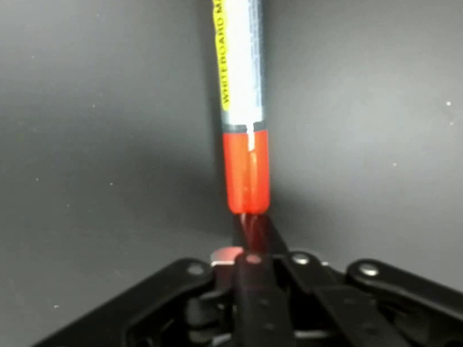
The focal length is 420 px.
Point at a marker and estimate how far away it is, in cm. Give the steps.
Position in the image: (249, 131)
Edges: (220, 101), (262, 99)
Apparent size = √((262 − 220)² + (101 − 99)²) = 42 px
True size ≈ 1.5 cm
Distance = focal length × true size / apparent size = 420 × 1.5 / 42 = 15.0 cm
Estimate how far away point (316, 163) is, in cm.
18.2
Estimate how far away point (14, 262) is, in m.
0.203
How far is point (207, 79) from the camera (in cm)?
17.4
